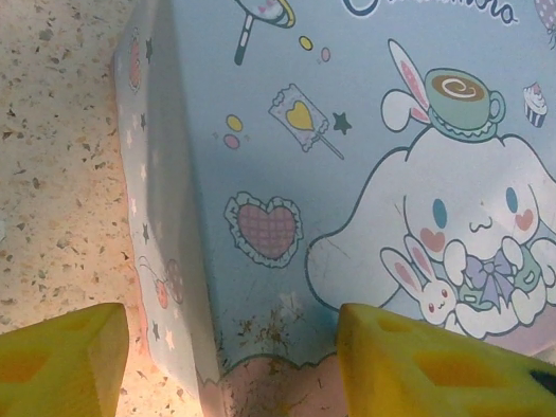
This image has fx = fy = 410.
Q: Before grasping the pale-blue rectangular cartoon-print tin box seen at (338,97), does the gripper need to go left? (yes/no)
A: no
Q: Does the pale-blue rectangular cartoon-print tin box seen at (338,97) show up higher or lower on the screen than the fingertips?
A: higher
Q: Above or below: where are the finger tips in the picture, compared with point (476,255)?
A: below
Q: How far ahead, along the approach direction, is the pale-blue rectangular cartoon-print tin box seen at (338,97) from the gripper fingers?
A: 39 mm
